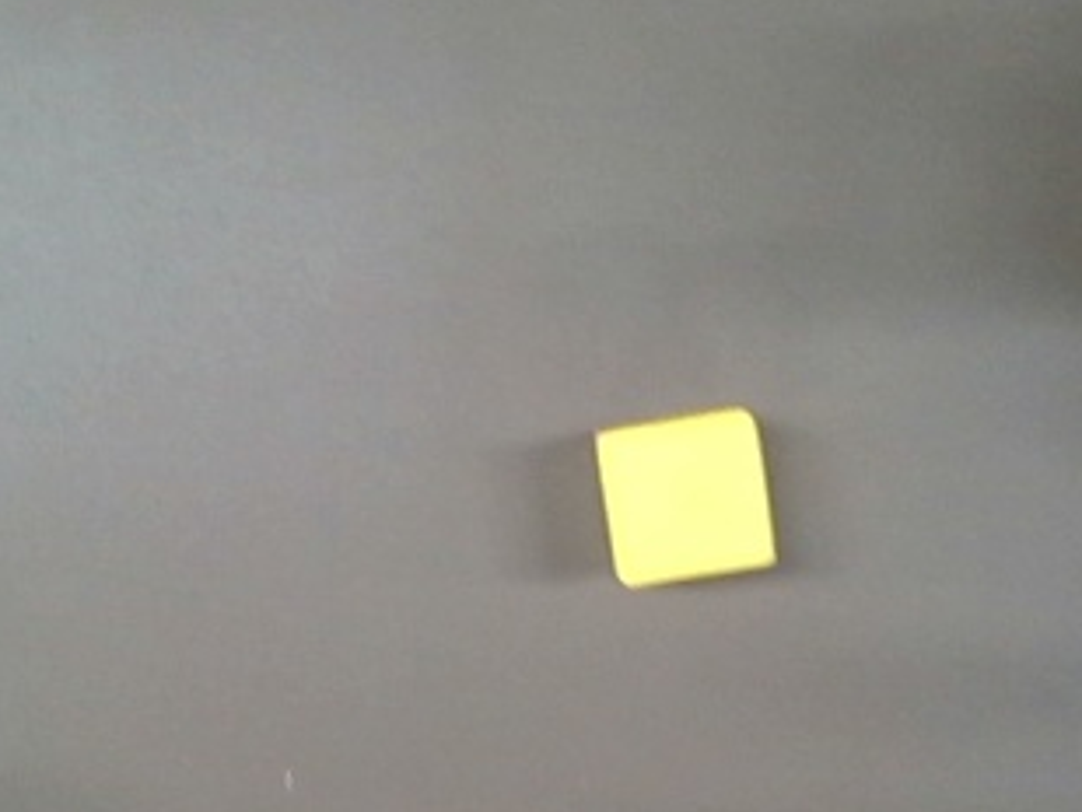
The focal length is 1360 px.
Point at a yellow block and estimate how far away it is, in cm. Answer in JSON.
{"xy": [684, 481], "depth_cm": 43.3}
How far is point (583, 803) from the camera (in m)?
0.501
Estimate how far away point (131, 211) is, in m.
0.485
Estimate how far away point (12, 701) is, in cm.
51.8
